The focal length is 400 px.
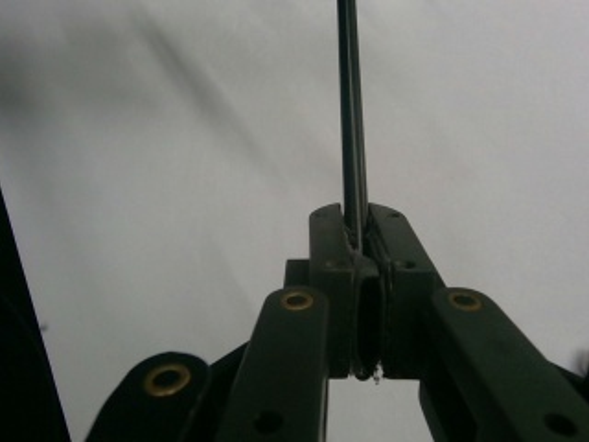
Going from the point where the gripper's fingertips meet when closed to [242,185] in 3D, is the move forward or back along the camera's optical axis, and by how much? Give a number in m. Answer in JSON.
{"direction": "forward", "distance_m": 0.112}

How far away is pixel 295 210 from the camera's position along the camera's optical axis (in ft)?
0.708

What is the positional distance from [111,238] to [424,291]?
0.175m

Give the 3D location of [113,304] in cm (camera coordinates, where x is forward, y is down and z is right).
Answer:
(19.0, 3.9, -8.4)

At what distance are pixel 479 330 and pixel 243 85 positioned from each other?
9.14 inches

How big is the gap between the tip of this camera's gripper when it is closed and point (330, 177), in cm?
11.9

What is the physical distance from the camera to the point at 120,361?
178 mm

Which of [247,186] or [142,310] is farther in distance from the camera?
[247,186]

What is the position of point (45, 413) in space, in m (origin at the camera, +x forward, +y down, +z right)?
(0.218, 0.102, -0.132)

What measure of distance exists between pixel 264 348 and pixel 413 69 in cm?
25.9

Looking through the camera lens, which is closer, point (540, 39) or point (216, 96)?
point (216, 96)

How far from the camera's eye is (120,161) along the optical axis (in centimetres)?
23.0

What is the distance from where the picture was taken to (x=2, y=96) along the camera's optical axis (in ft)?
0.820

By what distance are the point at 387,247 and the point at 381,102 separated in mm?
193

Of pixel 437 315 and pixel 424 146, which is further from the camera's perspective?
pixel 424 146

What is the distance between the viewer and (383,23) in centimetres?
29.4

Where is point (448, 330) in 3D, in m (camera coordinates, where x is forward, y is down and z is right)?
(0.064, 0.018, 0.025)

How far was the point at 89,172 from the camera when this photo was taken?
0.740ft

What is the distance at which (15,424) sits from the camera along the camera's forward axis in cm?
21.2

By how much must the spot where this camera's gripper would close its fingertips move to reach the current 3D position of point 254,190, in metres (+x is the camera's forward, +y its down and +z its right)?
(0.110, -0.023, -0.036)

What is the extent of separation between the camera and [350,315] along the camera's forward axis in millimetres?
78

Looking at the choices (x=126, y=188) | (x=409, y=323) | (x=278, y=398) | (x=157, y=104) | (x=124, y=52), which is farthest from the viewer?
(x=124, y=52)

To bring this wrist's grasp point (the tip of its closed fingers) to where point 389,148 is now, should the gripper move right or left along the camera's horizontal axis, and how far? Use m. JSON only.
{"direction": "right", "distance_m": 0.042}

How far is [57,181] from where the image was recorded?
223 millimetres

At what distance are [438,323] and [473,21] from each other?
31.0 centimetres

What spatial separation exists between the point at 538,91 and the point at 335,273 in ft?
0.866

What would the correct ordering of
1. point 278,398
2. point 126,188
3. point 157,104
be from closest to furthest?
point 278,398, point 126,188, point 157,104
